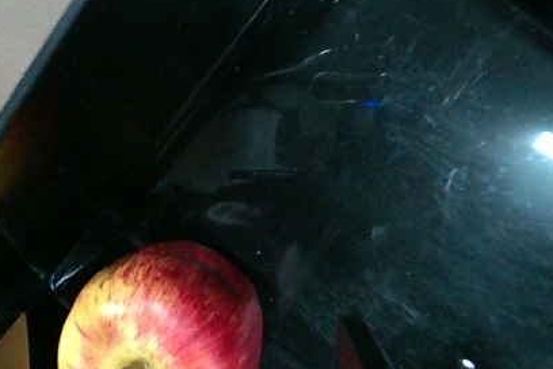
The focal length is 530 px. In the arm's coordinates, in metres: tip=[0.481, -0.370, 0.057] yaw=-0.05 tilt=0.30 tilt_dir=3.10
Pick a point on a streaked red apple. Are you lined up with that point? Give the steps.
Streaked red apple: pixel (160, 352)
Going straight down, the gripper lands at: (181, 346)
Error right in the image ≈ -0.007 m
Error up in the image ≈ -0.001 m
Image right, in the arm's axes = (cos(yaw), sin(yaw)) = (cos(-0.05), sin(-0.05)) = (0.999, -0.050)
Image up, in the arm's axes = (-sin(yaw), cos(yaw)) = (0.050, 0.999)
Move = error right · image right + error up · image up = -0.007 · (0.999, -0.050) + (-0.001) · (0.050, 0.999) = (-0.007, -0.001) m
New position = tip + move = (0.481, -0.370) + (-0.007, -0.001) = (0.474, -0.371) m
Distance to move = √((-0.007)² + (-0.001)²) = 0.007 m
Lined up (within 0.02 m)? 0.007 < 0.02, so yes
